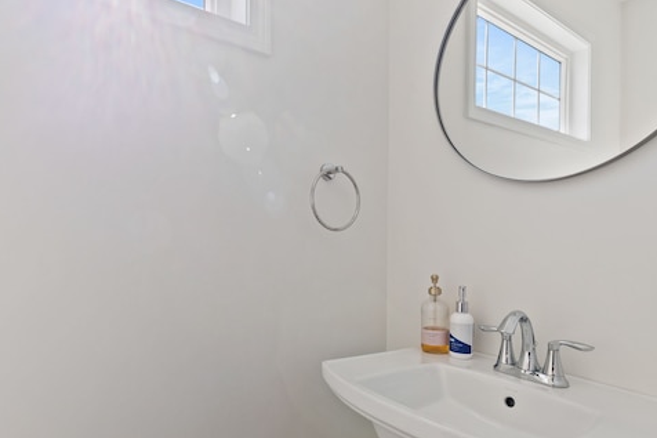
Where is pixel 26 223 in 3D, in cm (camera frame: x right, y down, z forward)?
(-60, 1, 84)

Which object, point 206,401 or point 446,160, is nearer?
point 206,401

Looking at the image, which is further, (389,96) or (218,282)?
(389,96)

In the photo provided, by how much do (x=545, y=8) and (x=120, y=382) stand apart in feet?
4.48

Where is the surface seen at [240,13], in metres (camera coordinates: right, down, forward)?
(-0.24, -0.56, 1.22)

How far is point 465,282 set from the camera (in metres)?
1.27

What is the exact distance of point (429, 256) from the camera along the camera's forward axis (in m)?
1.37

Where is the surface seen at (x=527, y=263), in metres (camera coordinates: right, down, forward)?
(0.50, 0.11, 1.15)

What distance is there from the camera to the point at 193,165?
3.55 feet

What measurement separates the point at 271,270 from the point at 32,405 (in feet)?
2.07

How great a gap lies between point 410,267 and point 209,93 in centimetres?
80

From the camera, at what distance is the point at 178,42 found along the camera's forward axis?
107 cm

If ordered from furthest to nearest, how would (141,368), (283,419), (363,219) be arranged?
(363,219) > (283,419) > (141,368)

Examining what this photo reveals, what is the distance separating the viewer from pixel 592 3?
42.9 inches

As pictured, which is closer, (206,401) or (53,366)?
(53,366)

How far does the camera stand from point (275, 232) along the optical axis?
4.02 ft

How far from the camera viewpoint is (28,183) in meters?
0.84

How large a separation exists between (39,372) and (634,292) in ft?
4.10

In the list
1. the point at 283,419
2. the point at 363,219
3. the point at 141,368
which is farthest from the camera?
the point at 363,219

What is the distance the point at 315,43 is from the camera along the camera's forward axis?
4.42 ft

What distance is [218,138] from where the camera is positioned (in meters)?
1.13

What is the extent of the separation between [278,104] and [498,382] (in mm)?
906

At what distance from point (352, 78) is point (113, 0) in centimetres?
73
